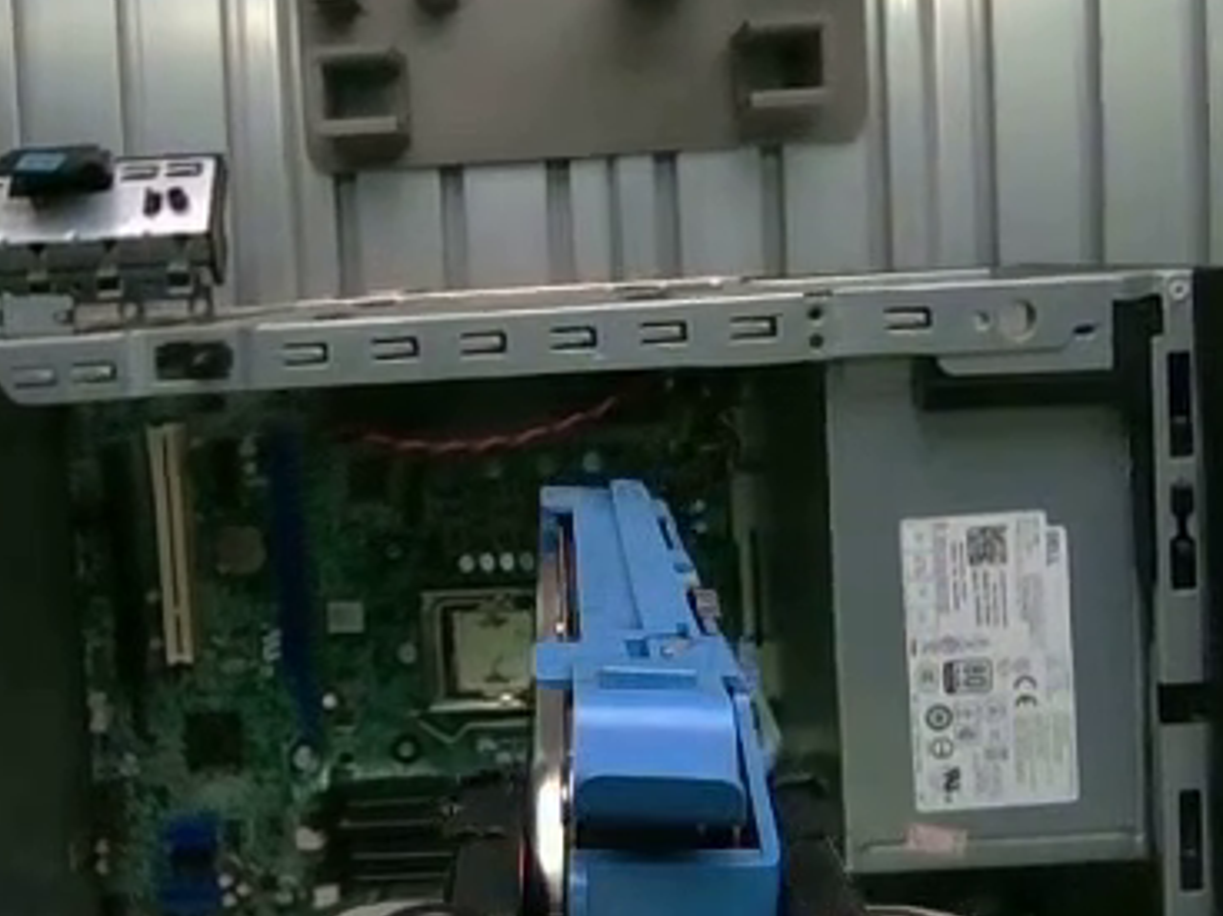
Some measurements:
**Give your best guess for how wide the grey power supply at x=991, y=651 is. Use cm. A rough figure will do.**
I'd put it at 8 cm.

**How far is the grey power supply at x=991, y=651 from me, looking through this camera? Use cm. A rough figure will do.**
I'd say 34 cm.

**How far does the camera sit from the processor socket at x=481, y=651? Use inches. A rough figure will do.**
The depth is 19 in.

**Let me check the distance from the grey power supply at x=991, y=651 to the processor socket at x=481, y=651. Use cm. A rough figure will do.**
About 20 cm.

